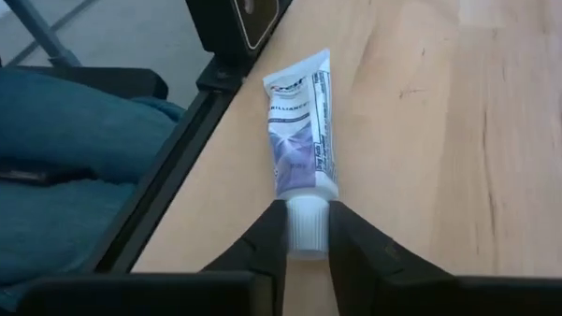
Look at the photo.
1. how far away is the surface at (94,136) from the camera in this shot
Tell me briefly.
Roughly 35.6cm from the viewpoint.
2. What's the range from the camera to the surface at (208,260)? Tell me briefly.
Estimated at 11.2cm.
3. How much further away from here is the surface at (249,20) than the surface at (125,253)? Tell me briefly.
3.1cm behind.
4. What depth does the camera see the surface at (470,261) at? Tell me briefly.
10.3cm from the camera.
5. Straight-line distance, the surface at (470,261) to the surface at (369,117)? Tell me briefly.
I'd say 7.0cm.
